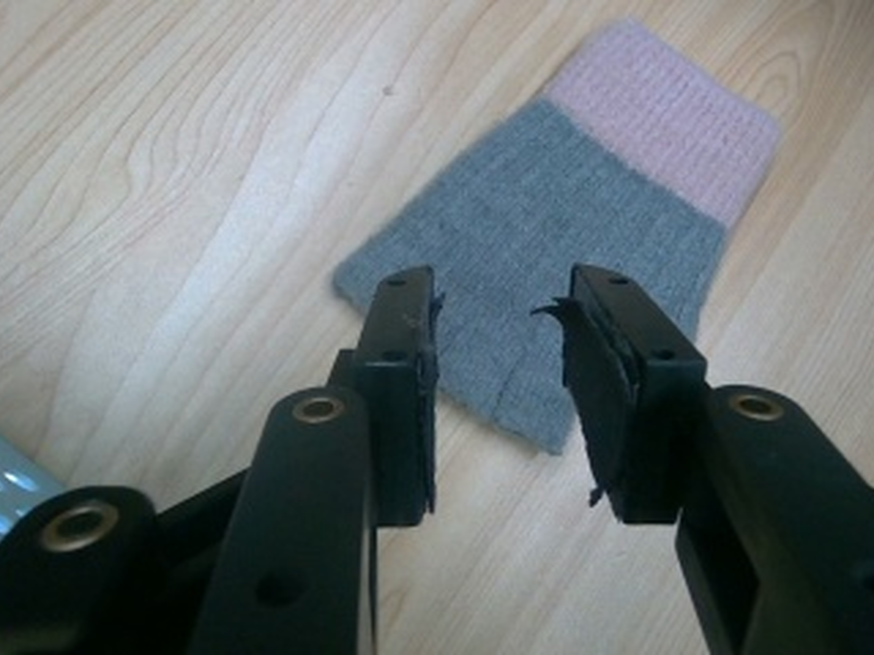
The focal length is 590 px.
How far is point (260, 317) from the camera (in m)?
0.191
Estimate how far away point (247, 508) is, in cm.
6.1
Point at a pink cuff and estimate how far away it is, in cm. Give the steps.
Pixel: (675, 126)
Opposite edges: (577, 54), (758, 181)
Apparent span = √((758 - 577)² + (181 - 54)²) = 221 px
True span ≈ 8.7 cm
Distance = focal length · true span / apparent span = 590 · 8.7 / 221 = 23.2 cm
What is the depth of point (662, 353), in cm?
8.1
